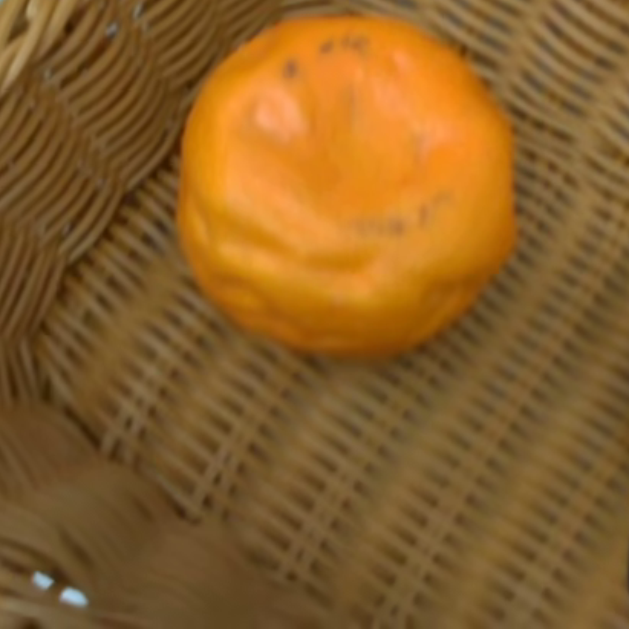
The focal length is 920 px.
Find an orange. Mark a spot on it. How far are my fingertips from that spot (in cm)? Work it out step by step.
Where the fingertips would meet: pixel (284, 506), depth ≈ 12.0 cm
Orange: pixel (348, 185), depth ≈ 16.9 cm
Ahead = object depth − fingertip depth = 16.9 − 12.0 = 4.9 cm
Right of the fingertips ≈ 1.4 cm
Down from the fingertips ≈ -4.6 cm
Distance = √(ahead² + right² + down²) = √(4.9² + 1.4² + (-4.6)²) = 6.9 cm
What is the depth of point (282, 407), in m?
0.211
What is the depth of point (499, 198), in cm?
17.3
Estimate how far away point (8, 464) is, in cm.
17.4
